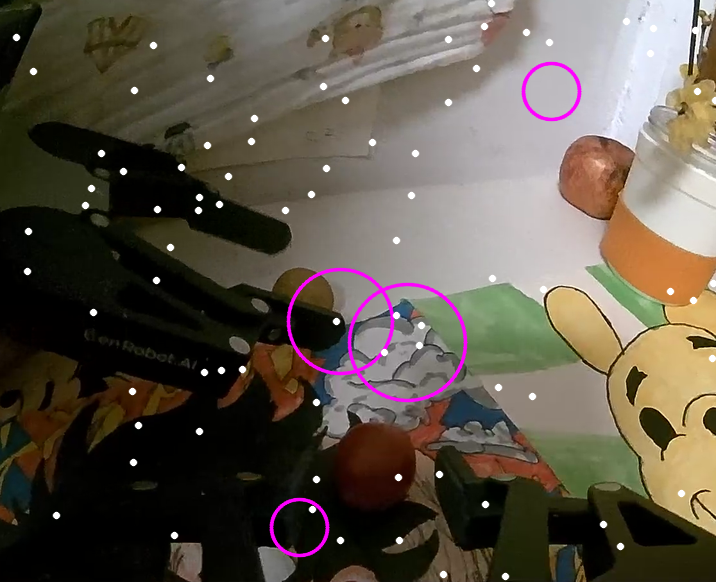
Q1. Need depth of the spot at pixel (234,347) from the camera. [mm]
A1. 132

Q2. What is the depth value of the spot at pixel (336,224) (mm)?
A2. 286

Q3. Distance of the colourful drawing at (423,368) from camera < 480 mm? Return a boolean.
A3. True

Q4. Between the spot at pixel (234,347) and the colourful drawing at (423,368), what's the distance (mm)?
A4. 96

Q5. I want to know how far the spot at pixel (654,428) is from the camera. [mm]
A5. 184

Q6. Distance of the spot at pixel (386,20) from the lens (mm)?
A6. 225

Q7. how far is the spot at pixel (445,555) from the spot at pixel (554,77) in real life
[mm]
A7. 324

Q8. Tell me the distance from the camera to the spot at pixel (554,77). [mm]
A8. 312

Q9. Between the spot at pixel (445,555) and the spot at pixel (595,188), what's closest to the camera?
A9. spot at pixel (445,555)

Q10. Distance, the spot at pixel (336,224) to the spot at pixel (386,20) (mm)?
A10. 123

